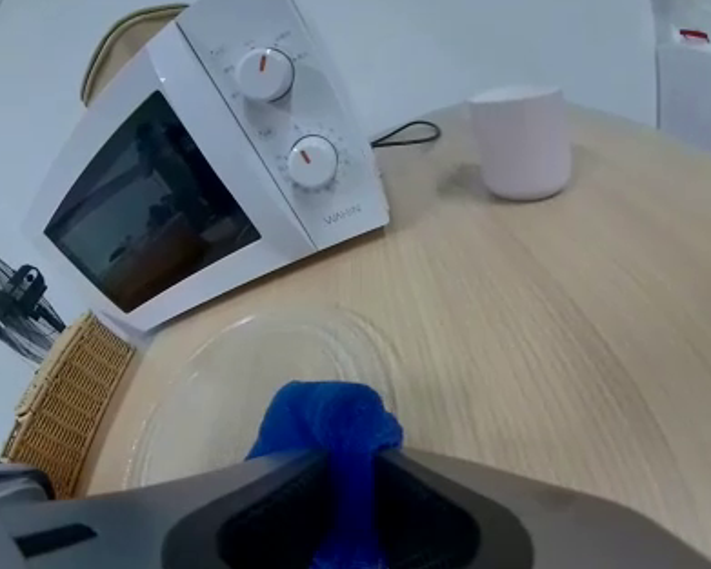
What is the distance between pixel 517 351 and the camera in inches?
5.36

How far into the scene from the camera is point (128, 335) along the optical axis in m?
0.367

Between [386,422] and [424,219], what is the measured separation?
22.5cm

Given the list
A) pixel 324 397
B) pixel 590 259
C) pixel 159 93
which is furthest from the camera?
pixel 159 93

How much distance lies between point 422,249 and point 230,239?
0.194 m

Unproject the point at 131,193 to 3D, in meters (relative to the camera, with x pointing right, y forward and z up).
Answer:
(-0.230, 0.237, 0.100)

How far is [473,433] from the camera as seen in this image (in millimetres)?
114

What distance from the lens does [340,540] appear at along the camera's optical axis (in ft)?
0.286

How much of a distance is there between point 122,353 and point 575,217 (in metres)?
0.591

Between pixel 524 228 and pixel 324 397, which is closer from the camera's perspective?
pixel 324 397

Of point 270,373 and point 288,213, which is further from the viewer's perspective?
point 288,213

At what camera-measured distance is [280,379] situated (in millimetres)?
192

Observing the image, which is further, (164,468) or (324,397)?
(164,468)

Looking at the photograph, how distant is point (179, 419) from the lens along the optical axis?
20.4cm

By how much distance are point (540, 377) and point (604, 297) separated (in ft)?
0.234

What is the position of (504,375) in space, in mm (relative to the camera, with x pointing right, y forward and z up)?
(79, 129, -46)

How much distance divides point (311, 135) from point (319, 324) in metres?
0.154

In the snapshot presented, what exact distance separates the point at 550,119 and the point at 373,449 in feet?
0.837

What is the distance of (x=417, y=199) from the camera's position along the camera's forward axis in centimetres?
32.3

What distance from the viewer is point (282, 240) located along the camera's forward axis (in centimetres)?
27.5

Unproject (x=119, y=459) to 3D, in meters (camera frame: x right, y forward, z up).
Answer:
(-0.250, 0.199, -0.175)

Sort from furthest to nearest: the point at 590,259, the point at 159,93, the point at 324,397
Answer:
the point at 159,93 → the point at 590,259 → the point at 324,397

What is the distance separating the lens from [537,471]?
3.51 inches
